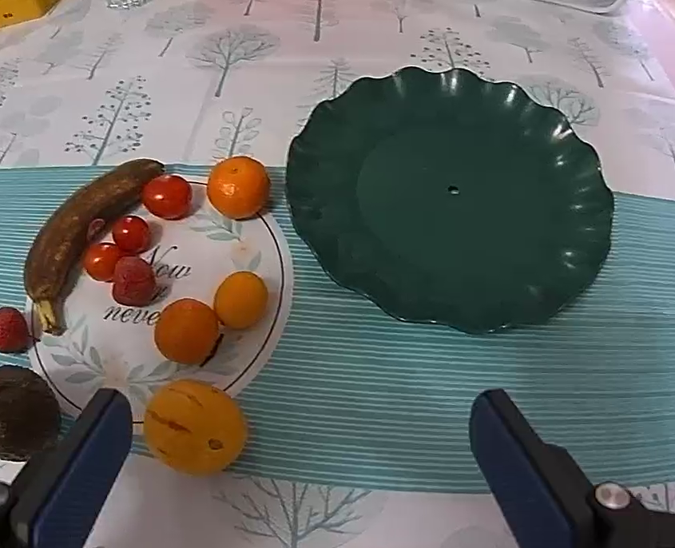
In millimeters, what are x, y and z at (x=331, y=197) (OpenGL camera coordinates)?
(-4, 53, -338)

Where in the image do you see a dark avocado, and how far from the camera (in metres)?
(14, 413), 0.221 metres

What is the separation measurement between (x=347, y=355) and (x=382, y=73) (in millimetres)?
275

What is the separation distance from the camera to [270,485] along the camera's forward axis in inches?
10.05

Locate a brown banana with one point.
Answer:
(82,230)

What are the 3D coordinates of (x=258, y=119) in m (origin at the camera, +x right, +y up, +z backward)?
(-0.067, 0.133, -0.403)

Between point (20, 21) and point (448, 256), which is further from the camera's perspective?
point (20, 21)

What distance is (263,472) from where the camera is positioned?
0.259 metres

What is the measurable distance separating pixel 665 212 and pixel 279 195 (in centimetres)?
31.9

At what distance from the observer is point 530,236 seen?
0.321m

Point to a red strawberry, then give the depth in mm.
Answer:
(9,328), 280 mm

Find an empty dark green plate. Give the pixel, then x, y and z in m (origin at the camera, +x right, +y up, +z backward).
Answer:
(450, 205), at (0.080, 0.048, -0.338)

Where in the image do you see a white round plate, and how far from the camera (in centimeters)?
(251, 351), 29.7 centimeters

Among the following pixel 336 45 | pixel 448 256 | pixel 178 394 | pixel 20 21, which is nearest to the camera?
pixel 178 394

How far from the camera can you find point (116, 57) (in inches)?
18.61

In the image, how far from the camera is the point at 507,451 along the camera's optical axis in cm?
9.7

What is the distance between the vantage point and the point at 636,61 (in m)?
0.448

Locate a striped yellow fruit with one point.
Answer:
[194,427]

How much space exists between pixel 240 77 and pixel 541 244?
31.1 centimetres

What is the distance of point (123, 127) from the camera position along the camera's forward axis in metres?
0.408

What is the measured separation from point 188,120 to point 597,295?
36.4 centimetres

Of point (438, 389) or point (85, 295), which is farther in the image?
point (85, 295)

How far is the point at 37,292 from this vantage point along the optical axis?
29.7 cm
